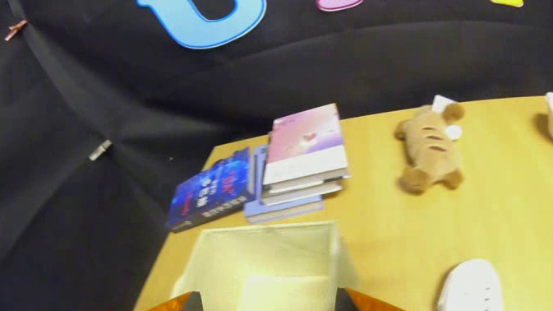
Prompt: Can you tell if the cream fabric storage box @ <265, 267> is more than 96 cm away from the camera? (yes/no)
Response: no

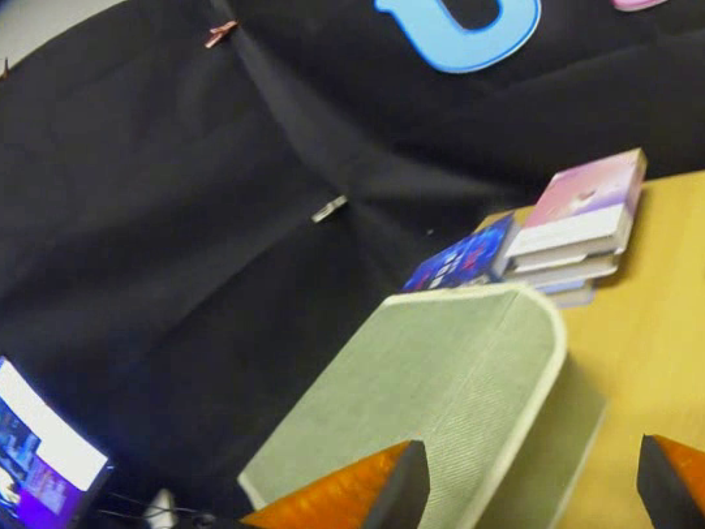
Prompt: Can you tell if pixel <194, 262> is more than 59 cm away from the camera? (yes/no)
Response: yes

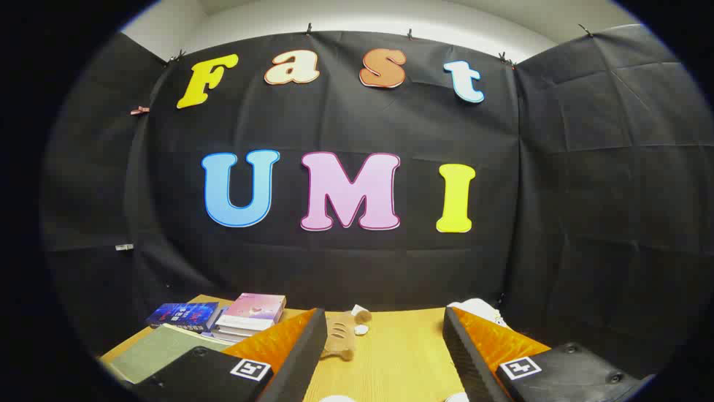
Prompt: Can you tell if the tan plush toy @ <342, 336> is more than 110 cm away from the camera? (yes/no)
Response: no

